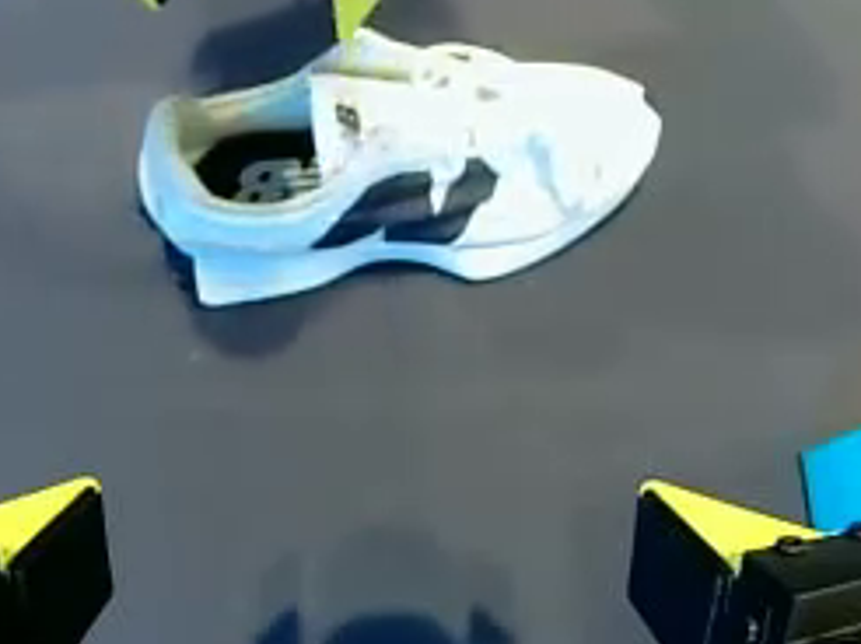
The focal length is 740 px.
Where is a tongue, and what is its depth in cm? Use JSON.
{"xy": [358, 110], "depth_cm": 34.7}
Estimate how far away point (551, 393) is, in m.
0.39
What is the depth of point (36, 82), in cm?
49.0
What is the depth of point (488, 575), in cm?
34.6
